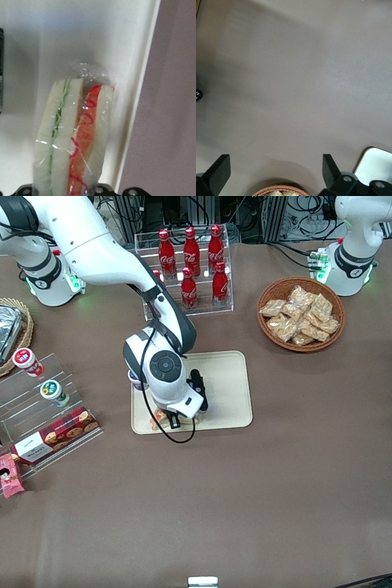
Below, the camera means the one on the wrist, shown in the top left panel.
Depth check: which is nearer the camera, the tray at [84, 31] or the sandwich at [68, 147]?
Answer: The sandwich, I think.
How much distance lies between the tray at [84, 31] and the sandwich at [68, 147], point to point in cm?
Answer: Around 10.2 centimetres, point to point.
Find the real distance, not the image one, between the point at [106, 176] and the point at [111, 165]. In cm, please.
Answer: Approximately 1.2 centimetres.
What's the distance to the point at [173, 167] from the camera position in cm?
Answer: Roughly 19.4 centimetres from the viewpoint.
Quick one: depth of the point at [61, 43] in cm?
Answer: The point at [61, 43] sits about 16.7 centimetres away.
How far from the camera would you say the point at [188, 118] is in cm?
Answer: The point at [188, 118] sits about 18.8 centimetres away.
